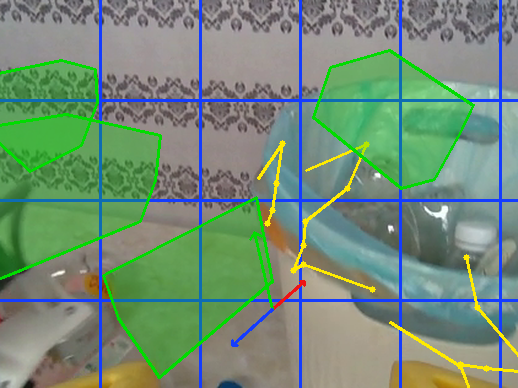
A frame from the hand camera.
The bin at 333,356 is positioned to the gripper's right.
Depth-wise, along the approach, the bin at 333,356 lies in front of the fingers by 0.186 metres.
